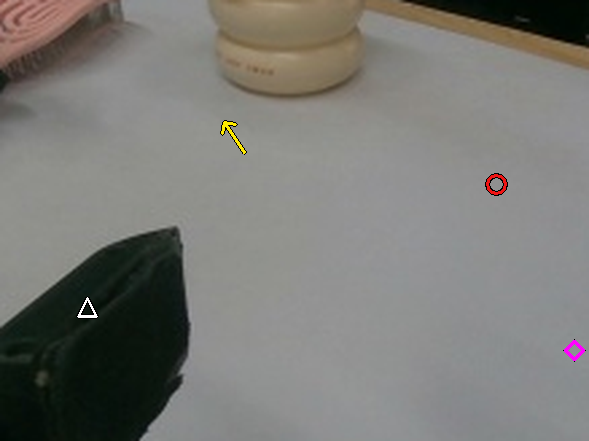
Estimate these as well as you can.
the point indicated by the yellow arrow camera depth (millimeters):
368
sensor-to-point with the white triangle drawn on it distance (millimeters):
68
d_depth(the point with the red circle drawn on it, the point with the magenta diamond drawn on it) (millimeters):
90
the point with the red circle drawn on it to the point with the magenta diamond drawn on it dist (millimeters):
114
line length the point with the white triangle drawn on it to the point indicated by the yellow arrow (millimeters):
308
